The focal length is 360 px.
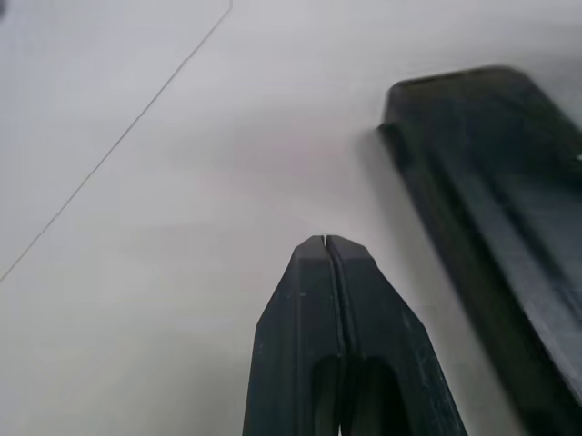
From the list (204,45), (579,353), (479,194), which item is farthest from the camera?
(204,45)

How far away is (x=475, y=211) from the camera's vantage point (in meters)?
0.134

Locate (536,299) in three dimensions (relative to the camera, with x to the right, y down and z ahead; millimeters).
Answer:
(77, 25, 112)

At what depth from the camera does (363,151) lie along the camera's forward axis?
0.603ft

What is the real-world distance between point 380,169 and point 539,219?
0.071 meters

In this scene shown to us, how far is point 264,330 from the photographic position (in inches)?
2.52

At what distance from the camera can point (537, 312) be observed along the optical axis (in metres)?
0.109

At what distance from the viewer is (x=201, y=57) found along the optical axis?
259 mm

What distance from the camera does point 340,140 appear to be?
189mm

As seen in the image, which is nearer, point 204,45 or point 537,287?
point 537,287

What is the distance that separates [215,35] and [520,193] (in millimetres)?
243

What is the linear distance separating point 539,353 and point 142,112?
23.8 cm

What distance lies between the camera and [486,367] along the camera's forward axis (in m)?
0.121

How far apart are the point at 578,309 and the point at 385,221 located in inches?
2.91

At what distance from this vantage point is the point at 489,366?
12.1 cm

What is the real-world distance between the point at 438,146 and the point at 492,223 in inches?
1.73

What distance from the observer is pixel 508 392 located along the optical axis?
0.115 metres

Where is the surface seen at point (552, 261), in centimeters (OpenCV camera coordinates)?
(8.8, 1.4, 11.9)

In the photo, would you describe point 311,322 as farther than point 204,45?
No

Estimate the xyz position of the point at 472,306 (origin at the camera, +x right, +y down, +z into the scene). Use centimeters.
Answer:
(6.5, 3.2, 12.9)

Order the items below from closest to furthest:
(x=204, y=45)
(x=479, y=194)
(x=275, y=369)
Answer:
(x=275, y=369)
(x=479, y=194)
(x=204, y=45)

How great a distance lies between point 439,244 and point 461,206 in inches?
0.72
